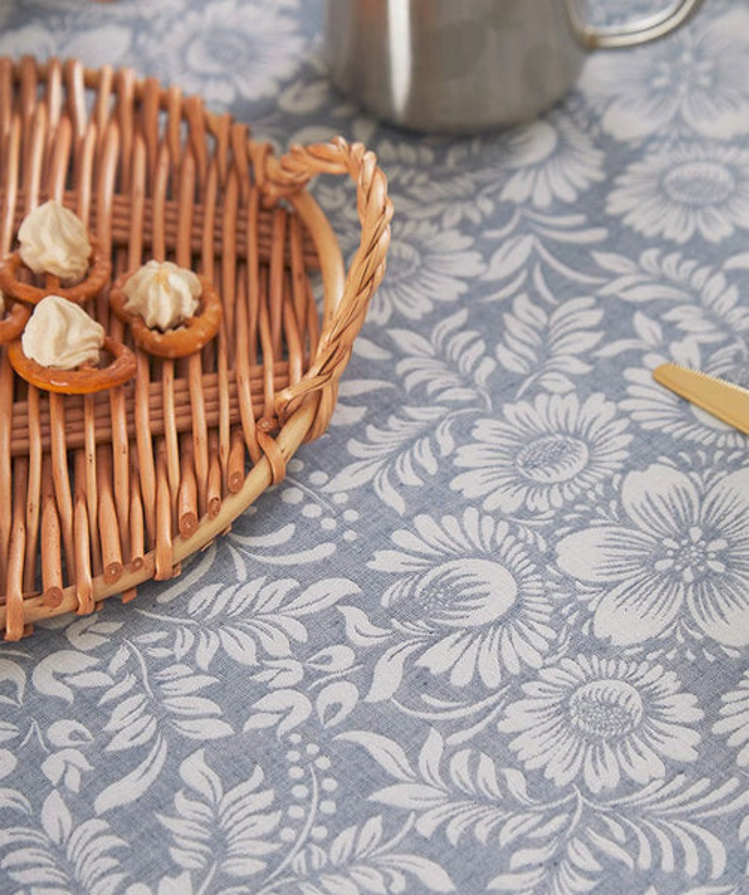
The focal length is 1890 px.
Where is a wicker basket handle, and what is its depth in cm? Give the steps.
Pixel: (358, 269)
Edge pixels: (317, 436), (340, 137)
Size in the image = √((340 - 317)² + (436 - 137)²) = 300 px
Physical size ≈ 11.1 cm
Distance = focal length × physical size / size in the image = 1890 × 11.1 / 300 = 69.9 cm
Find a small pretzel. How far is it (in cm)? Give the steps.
Pixel: (75, 376)
Edge pixels: (15, 370), (135, 370)
Size in the image = 135 - 15 = 120 px
Physical size ≈ 4.5 cm
Distance = focal length × physical size / size in the image = 1890 × 4.5 / 120 = 70.9 cm
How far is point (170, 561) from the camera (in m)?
0.683
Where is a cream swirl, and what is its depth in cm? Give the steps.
Pixel: (54, 242)
Edge pixels: (33, 211), (79, 279)
Size in the image = √((79 - 33)² + (279 - 211)²) = 82 px
Physical size ≈ 3.2 cm
Distance = focal length × physical size / size in the image = 1890 × 3.2 / 82 = 73.8 cm
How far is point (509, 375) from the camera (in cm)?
75.5
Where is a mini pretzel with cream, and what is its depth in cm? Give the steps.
Pixel: (67, 351)
Edge pixels: (23, 334), (135, 373)
Size in the image = √((135 - 23)² + (373 - 334)²) = 119 px
Physical size ≈ 4.5 cm
Distance = focal length × physical size / size in the image = 1890 × 4.5 / 119 = 71.5 cm
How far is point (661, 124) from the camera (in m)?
0.851
